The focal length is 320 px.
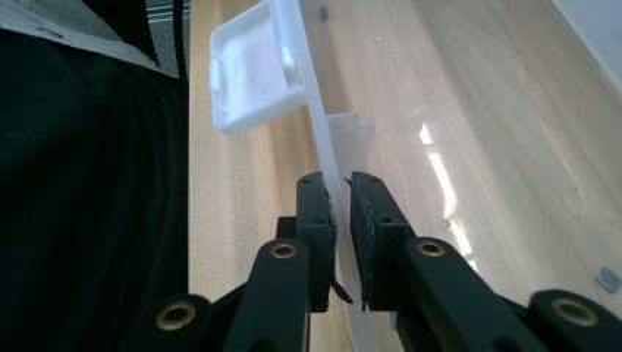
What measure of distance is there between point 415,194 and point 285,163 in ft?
0.290

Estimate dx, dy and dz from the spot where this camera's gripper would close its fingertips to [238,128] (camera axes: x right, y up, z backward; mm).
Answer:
(-43, 29, -39)

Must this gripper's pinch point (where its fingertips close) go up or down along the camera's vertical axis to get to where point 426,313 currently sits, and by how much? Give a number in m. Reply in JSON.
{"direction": "down", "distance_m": 0.018}

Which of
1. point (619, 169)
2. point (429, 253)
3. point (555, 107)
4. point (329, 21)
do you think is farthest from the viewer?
point (329, 21)

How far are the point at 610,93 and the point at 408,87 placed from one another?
0.146 metres

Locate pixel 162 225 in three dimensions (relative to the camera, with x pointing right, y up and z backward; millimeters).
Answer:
(-99, -33, -212)

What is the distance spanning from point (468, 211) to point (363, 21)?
0.599 ft

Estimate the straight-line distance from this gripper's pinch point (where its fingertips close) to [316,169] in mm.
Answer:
104

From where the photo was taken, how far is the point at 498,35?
10.29 inches

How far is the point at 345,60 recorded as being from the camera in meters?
0.256

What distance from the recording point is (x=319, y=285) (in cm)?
7.6

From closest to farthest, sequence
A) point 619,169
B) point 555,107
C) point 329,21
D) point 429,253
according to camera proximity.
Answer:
1. point 429,253
2. point 619,169
3. point 555,107
4. point 329,21

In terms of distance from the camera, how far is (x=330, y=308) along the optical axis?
0.177m

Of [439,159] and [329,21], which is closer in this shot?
[439,159]

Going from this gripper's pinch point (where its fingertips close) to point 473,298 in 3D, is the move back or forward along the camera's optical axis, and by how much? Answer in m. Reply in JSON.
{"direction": "back", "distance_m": 0.059}

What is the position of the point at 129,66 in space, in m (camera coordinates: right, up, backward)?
(-0.148, 0.089, -0.259)

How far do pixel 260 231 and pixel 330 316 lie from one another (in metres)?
0.065

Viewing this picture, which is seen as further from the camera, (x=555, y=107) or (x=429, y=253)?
(x=555, y=107)

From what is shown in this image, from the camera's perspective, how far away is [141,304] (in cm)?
19.5

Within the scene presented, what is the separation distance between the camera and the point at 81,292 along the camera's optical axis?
0.563 ft

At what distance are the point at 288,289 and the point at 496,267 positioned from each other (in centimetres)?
17.1

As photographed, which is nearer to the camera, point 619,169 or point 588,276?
point 588,276

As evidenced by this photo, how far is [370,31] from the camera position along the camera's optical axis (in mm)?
269

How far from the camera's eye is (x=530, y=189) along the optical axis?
0.202 meters

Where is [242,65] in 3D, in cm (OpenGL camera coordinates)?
(-3.5, 5.8, -16.6)

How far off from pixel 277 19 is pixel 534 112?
202 millimetres

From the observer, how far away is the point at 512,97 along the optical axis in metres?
0.234
